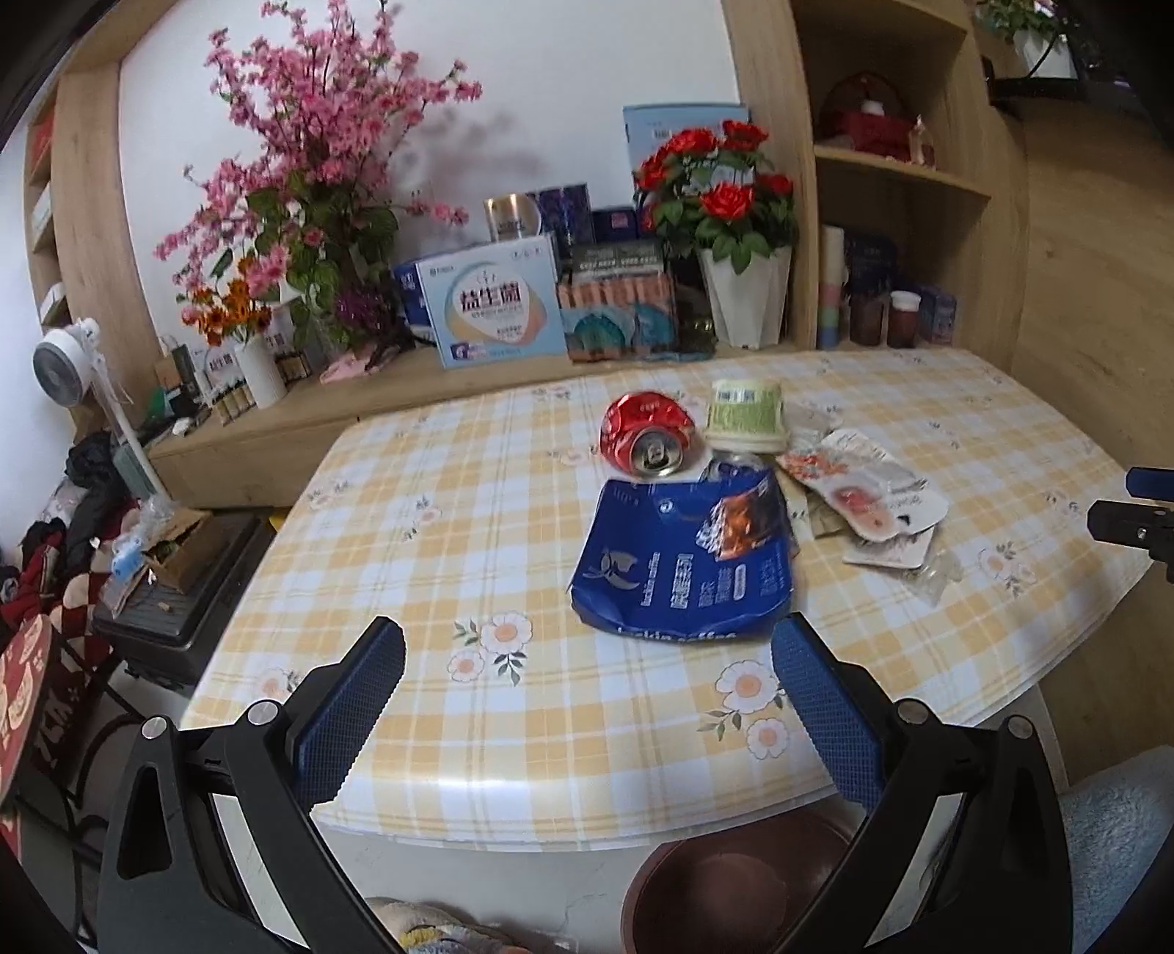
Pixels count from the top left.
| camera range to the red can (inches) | 16.3 |
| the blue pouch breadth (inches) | 5.5 |
